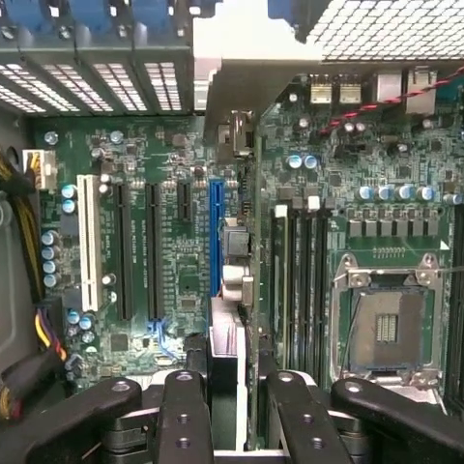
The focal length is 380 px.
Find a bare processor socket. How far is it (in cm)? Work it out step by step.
Pixel: (385, 329)
Edges: (332, 316), (443, 319)
Apparent size = √((443 - 332)² + (319 - 316)²) = 111 px
True size ≈ 7.8 cm
Distance = focal length · true size / apparent size = 380 · 7.8 / 111 = 26.7 cm
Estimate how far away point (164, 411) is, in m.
0.089
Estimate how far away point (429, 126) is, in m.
0.235
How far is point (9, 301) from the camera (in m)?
0.222
